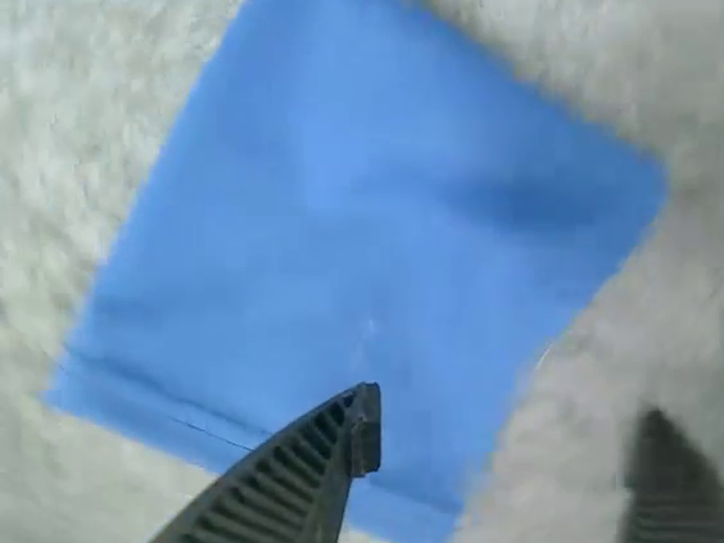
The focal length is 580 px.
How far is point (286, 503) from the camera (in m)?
0.093
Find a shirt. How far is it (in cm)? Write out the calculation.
Pixel: (361, 270)
Endpoints: (157, 164), (530, 361)
Span in pixels = √((530 − 157)² + (361 − 164)²) = 422 px
Real span ≈ 15.7 cm
Depth = focal length × real span / span in pixels = 580 × 15.7 / 422 = 21.6 cm
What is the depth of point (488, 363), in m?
0.223
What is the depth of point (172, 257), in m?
0.219
